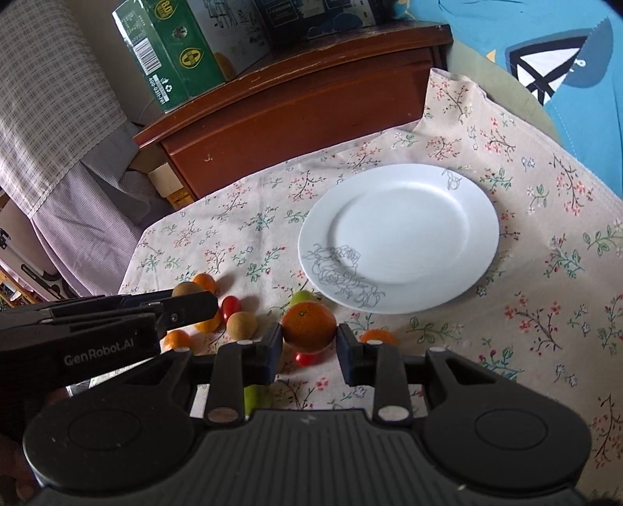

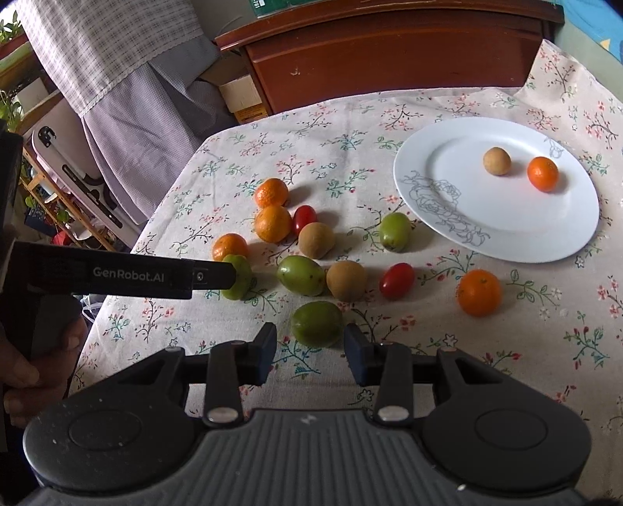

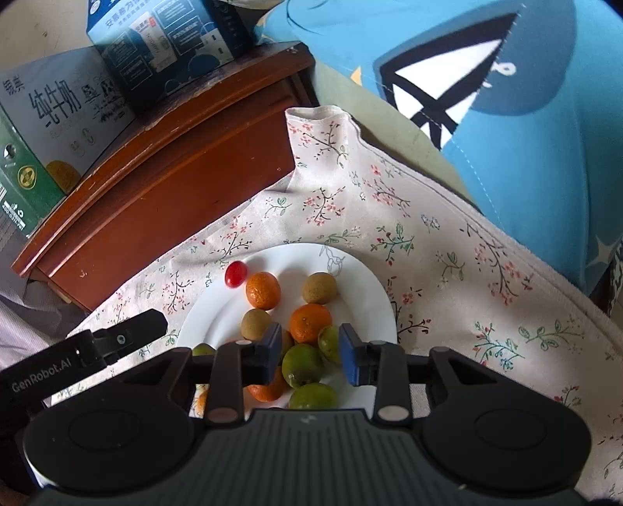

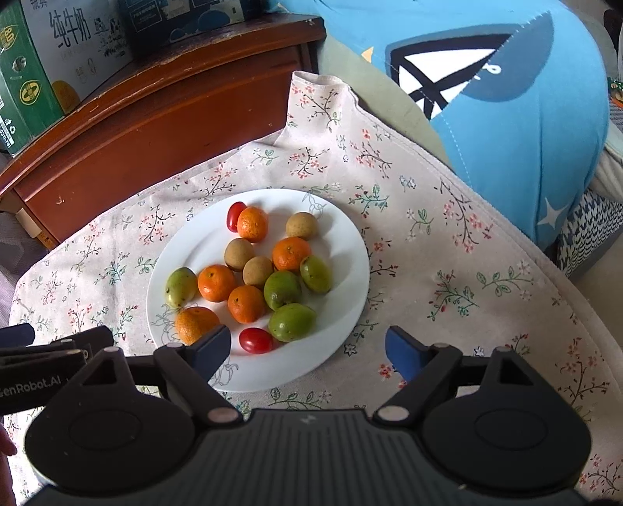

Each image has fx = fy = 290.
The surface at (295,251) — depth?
I'd estimate 9.3 inches.
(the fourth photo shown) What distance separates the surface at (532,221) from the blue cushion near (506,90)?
Somewhere around 3.1 inches.
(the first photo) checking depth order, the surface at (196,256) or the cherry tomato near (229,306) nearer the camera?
Closer: the cherry tomato near (229,306)
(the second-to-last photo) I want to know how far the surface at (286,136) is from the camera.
Maybe 12.7 inches.
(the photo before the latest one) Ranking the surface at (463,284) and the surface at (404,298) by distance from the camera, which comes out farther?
The surface at (404,298) sits farther back.
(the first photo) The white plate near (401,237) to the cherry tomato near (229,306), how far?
About 7.3 inches, straight-line.
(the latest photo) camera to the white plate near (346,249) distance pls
Maybe 9.9 inches.
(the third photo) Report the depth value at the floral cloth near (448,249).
Looks like 7.6 inches.
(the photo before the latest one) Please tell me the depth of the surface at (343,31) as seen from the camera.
Looks like 6.2 inches.
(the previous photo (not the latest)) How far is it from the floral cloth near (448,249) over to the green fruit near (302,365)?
~5.2 inches
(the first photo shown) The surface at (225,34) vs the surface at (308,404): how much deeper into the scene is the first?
That's about 4.7 inches.
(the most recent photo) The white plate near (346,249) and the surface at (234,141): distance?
Roughly 8.9 inches.
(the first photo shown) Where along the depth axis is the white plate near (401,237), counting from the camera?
Estimated at 11.0 inches.
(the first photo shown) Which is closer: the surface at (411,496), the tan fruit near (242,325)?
That's the surface at (411,496).
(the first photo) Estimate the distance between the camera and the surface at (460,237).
It's 9.8 inches away.
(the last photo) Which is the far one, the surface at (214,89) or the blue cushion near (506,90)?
The surface at (214,89) is the more distant one.
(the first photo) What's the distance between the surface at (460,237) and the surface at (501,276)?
Straight line: 2.3 inches.
